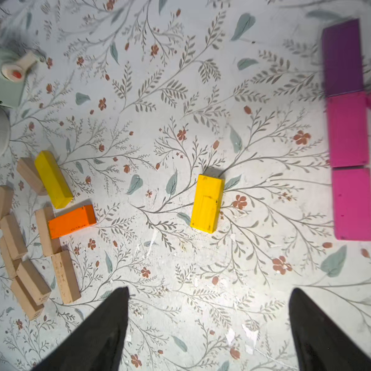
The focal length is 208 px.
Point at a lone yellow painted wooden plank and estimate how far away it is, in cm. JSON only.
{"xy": [208, 204], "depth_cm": 23.8}
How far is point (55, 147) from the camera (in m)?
0.352
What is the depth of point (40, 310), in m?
0.368
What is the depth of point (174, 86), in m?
0.266
